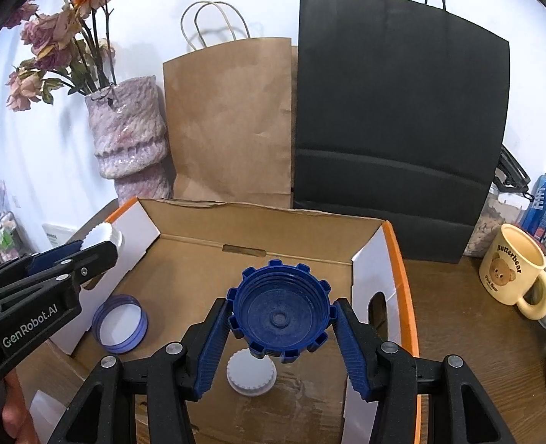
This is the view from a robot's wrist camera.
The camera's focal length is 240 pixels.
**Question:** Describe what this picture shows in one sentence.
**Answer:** A black gripper holds a blue notched cap over an open cardboard box with a few round lids in it, on a wooden table with a vase of flowers, a paper bag and a yellow mug around it.

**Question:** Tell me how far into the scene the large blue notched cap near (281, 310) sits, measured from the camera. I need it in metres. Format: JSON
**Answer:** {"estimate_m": 0.111}

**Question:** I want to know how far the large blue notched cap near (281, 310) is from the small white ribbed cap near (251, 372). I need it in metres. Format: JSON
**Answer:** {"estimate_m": 0.083}

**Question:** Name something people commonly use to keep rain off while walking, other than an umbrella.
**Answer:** a raincoat

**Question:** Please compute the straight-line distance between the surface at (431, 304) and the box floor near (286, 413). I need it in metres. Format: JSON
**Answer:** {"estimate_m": 0.197}

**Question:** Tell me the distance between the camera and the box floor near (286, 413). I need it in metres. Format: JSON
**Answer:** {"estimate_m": 0.135}

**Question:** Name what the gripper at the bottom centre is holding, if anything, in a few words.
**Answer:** a blue notched cap

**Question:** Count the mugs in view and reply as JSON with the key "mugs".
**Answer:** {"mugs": 1}

